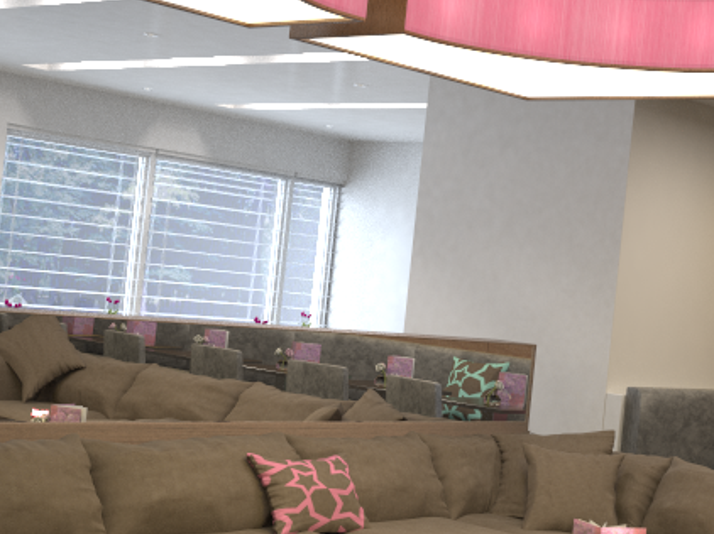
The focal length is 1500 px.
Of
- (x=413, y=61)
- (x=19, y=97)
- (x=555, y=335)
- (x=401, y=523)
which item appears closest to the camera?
(x=413, y=61)

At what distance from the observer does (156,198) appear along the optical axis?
12830mm

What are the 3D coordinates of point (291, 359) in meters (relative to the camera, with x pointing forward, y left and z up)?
(5.20, 0.22, -0.32)

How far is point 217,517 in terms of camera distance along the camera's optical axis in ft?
14.8

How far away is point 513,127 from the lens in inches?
276

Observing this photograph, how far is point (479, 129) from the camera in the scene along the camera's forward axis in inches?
282

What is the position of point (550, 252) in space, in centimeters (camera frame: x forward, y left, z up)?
(679, -88, 7)

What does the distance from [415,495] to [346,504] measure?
42cm

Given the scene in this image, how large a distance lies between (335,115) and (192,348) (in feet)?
24.5

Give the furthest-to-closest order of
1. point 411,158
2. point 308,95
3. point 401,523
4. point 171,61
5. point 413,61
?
1. point 411,158
2. point 308,95
3. point 171,61
4. point 401,523
5. point 413,61

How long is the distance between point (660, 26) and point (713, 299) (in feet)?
9.95

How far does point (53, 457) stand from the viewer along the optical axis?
4.23 meters

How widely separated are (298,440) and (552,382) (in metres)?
2.05

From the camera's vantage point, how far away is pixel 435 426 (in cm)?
574

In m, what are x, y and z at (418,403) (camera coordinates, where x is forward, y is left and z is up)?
(5.66, -0.24, -0.52)

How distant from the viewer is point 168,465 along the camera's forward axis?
4452mm

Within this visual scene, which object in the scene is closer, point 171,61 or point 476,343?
point 476,343

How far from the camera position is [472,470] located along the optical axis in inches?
213

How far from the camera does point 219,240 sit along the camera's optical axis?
13474 millimetres

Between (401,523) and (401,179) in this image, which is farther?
(401,179)

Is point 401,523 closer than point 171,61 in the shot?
Yes

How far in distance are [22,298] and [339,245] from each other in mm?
3333

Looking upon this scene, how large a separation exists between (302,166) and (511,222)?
7.06 metres
